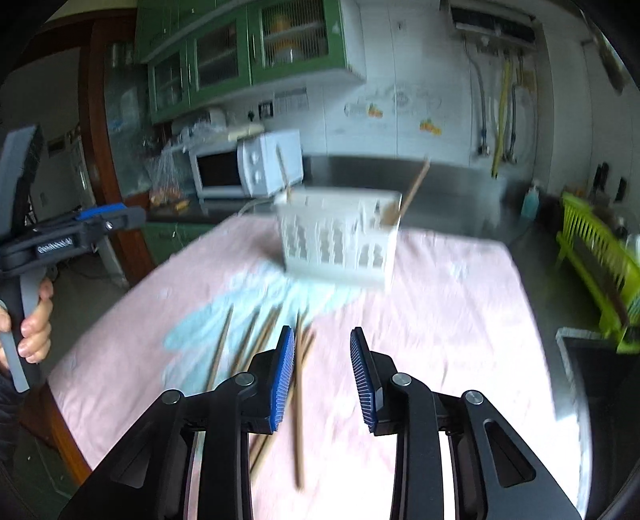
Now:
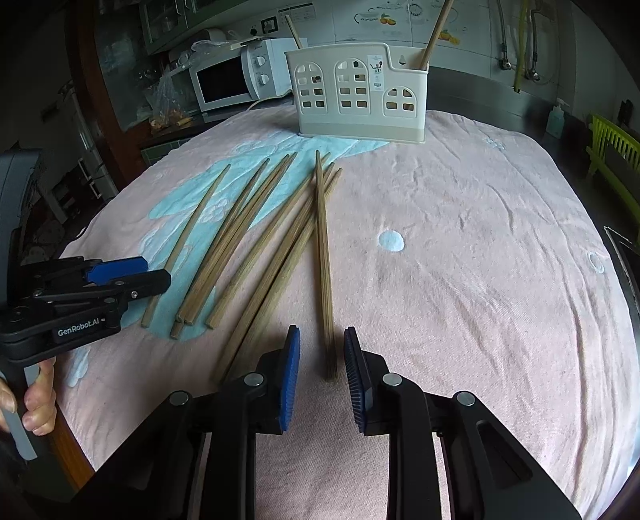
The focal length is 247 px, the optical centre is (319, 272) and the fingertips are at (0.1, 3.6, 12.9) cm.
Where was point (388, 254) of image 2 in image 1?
[341, 418]
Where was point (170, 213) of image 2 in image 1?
[183, 349]
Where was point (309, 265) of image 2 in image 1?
[290, 421]
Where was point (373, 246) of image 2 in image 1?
[332, 410]
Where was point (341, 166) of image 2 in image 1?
[317, 328]
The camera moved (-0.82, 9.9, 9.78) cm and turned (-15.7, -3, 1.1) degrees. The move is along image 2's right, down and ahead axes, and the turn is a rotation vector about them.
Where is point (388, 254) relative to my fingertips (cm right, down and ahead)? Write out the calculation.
In image 1: (341, 418)
Lens distortion: too large to triangulate
Estimated depth ≈ 16.6 cm
Right of the camera ≈ 4.8 cm
Down from the camera ≈ -1.2 cm
From the fingertips = (right, down, depth) - fingertips = (4.8, -1.2, 16.6) - (0.1, 3.6, 12.9) = (4.7, -4.8, 3.7) cm
Between the fingers? no
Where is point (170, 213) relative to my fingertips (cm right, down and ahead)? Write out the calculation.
In image 1: (183, 349)
Lens distortion: too large to triangulate
Estimated depth ≈ 24.9 cm
Right of the camera ≈ -17.7 cm
Down from the camera ≈ -7.0 cm
From the fingertips = (right, down, depth) - fingertips = (-17.7, -7.0, 24.9) - (0.1, 3.6, 12.9) = (-17.8, -10.6, 12.0) cm
Between the fingers? no
